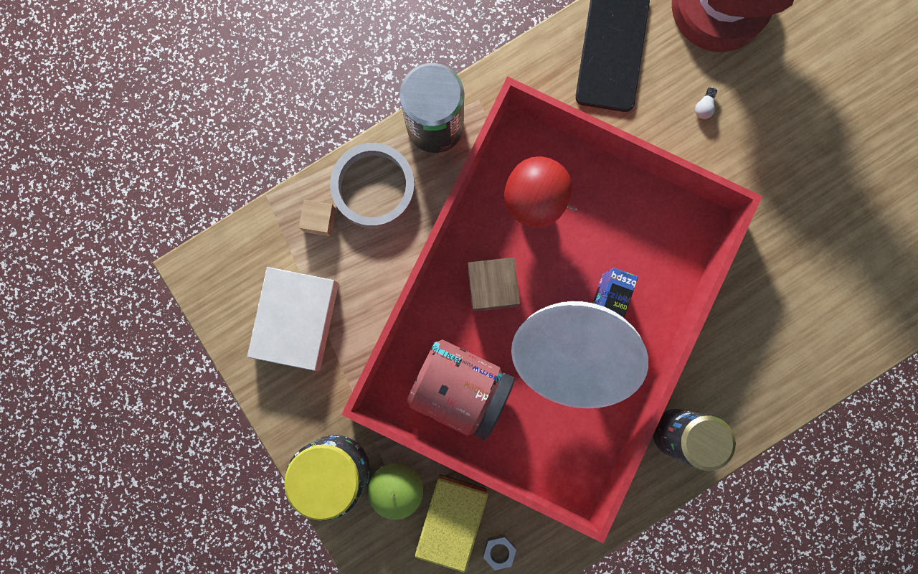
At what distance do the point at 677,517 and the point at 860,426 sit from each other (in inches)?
17.56

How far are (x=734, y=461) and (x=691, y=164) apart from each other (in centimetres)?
33.4

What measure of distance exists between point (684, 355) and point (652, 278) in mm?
115

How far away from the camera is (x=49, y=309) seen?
1.90 metres

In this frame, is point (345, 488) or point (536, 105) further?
point (536, 105)

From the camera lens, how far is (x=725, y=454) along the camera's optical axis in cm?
83.5

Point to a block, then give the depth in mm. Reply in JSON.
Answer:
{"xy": [493, 284], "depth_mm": 930}

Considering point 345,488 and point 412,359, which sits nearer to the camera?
point 345,488

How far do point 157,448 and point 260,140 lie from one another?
710mm

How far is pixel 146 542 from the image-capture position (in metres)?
1.85

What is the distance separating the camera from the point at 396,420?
968 millimetres

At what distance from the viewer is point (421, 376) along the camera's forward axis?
89.4 cm

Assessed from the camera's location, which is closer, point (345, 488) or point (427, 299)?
point (345, 488)

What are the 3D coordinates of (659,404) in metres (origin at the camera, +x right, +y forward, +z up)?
(0.208, 0.897, -0.122)

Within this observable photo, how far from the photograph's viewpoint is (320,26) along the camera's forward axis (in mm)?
1952

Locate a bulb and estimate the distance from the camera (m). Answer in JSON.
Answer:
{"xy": [706, 104], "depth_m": 0.980}

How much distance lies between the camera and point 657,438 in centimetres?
94.2

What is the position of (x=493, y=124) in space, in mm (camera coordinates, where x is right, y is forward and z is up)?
(37, 944, 177)

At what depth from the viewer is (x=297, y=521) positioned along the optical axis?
1.86 m
